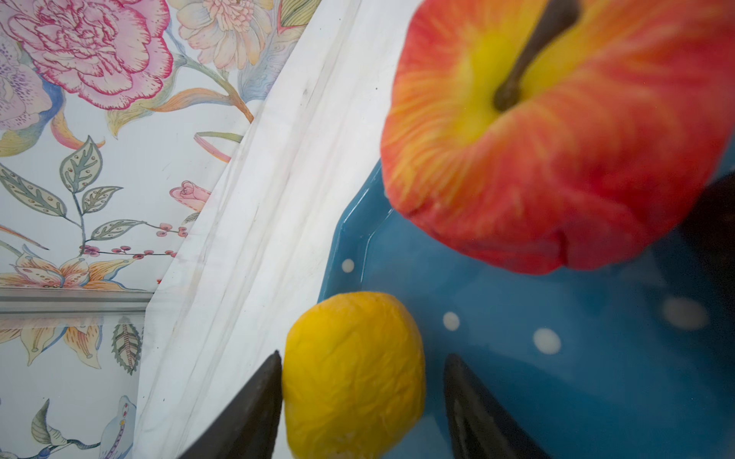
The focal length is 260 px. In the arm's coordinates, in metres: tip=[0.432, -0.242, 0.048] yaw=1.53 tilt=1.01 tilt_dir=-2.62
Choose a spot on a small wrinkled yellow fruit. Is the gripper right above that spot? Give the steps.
Small wrinkled yellow fruit: at (353, 359)
Spot straight below the gripper: (364, 369)
Error right in the picture ≈ 0.014 m (measured in the arm's xy plane; from this camera angle, the point appears left of the landing spot)
Error up in the picture ≈ 0.007 m
Picture right, in the arm's axes = (cos(yaw), sin(yaw)) = (cos(1.53), sin(1.53)) = (0.041, 0.999)
Picture up, in the arm's axes = (-sin(yaw), cos(yaw)) = (-0.999, 0.041)
Move = error right × picture right + error up × picture up = 0.014 × (0.041, 0.999) + 0.007 × (-0.999, 0.041) = (-0.006, 0.014) m
New position = tip + move = (0.432, -0.242) + (-0.006, 0.014) = (0.426, -0.228) m
Distance to move = √((-0.006)² + 0.014²) = 0.015 m
Lined up (within 0.02 m)? 0.015 < 0.02, so yes
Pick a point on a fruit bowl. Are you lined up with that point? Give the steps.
Fruit bowl: at (601, 352)
Spot straight below the gripper: (364, 369)
Error right in the picture ≈ 0.069 m
Error up in the picture ≈ 0.008 m
Picture right, in the arm's axes = (cos(yaw), sin(yaw)) = (cos(1.53), sin(1.53)) = (0.041, 0.999)
Picture up, in the arm's axes = (-sin(yaw), cos(yaw)) = (-0.999, 0.041)
Move = error right × picture right + error up × picture up = 0.069 × (0.041, 0.999) + 0.008 × (-0.999, 0.041) = (-0.005, 0.069) m
New position = tip + move = (0.432, -0.242) + (-0.005, 0.069) = (0.427, -0.173) m
Distance to move = √((-0.005)² + 0.069²) = 0.069 m
Lined up (within 0.02 m)? 0.069 ≥ 0.02, so no
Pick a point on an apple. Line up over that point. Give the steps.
Apple: at (560, 123)
Spot straight below the gripper: (364, 369)
Error right in the picture ≈ 0.071 m
Error up in the picture ≈ 0.045 m
Picture right, in the arm's axes = (cos(yaw), sin(yaw)) = (cos(1.53), sin(1.53)) = (0.041, 0.999)
Picture up, in the arm's axes = (-sin(yaw), cos(yaw)) = (-0.999, 0.041)
Move = error right × picture right + error up × picture up = 0.071 × (0.041, 0.999) + 0.045 × (-0.999, 0.041) = (-0.042, 0.073) m
New position = tip + move = (0.432, -0.242) + (-0.042, 0.073) = (0.390, -0.169) m
Distance to move = √((-0.042)² + 0.073²) = 0.084 m
Lined up before the move (within 0.02 m)? 0.084 ≥ 0.02, so no
